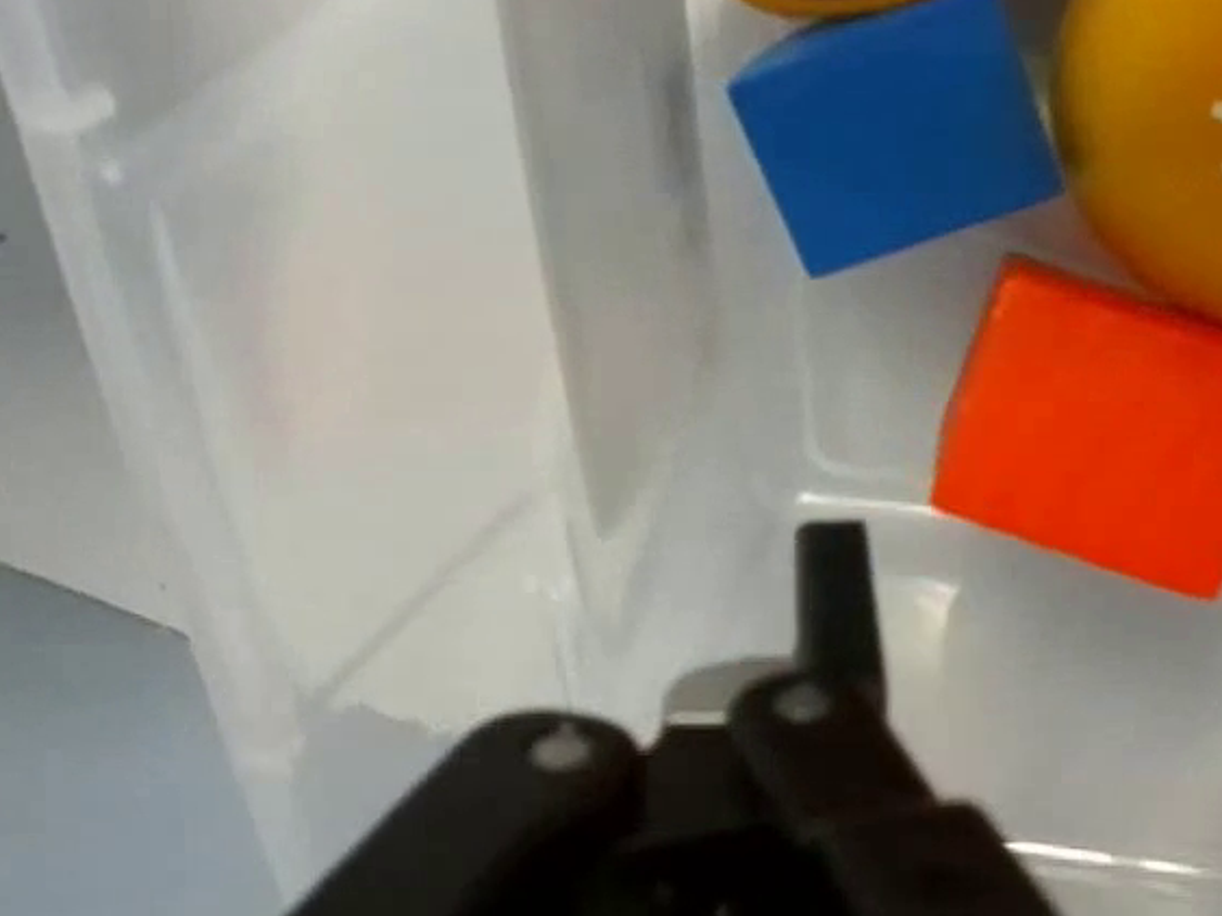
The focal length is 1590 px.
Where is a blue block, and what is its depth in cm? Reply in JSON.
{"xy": [897, 124], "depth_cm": 20.8}
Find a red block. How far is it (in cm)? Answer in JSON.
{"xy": [1114, 424], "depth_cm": 22.7}
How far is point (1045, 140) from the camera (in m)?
0.21
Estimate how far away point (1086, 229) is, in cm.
23.9
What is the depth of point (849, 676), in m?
0.13
